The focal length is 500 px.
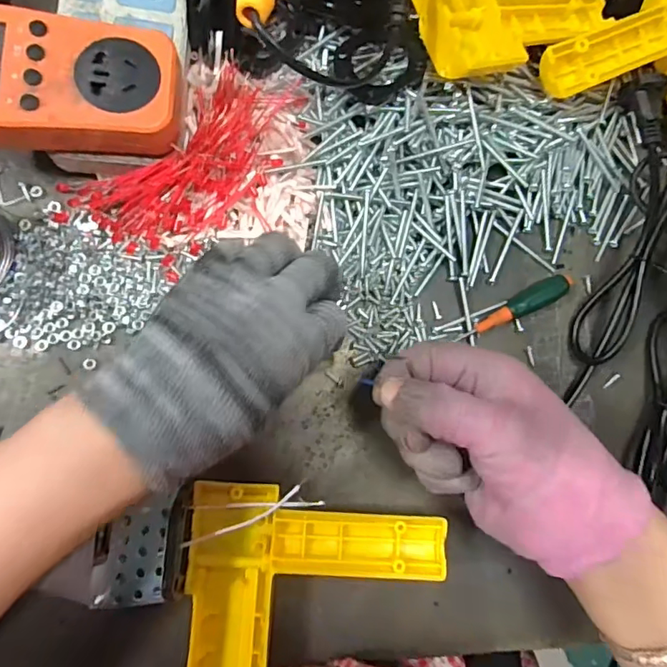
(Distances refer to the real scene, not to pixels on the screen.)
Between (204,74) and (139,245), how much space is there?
119mm

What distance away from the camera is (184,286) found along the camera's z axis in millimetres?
251

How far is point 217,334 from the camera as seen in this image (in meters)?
0.234

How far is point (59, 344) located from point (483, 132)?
305mm

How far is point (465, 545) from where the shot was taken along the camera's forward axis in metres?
0.338

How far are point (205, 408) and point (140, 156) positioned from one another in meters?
0.161

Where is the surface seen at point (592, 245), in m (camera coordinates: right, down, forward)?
(0.191, -0.065, 0.363)

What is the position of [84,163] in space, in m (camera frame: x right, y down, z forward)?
(-0.147, -0.101, 0.294)

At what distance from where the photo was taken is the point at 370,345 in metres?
0.335

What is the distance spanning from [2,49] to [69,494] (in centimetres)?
22.3

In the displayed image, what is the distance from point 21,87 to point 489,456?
0.293 m

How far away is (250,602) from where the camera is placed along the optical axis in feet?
1.010

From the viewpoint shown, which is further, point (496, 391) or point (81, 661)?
point (81, 661)

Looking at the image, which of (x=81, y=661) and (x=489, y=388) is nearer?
(x=489, y=388)

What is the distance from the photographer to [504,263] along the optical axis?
0.349 metres

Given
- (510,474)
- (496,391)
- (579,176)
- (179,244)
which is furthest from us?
(579,176)

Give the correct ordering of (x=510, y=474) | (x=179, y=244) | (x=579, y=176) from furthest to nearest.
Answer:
1. (x=579, y=176)
2. (x=179, y=244)
3. (x=510, y=474)

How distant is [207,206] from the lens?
12.29 inches

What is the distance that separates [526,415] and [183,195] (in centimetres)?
22.6

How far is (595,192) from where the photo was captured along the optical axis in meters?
0.363

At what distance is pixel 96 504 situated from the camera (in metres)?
0.220

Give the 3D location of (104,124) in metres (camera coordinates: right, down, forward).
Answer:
(-0.119, -0.109, 0.257)
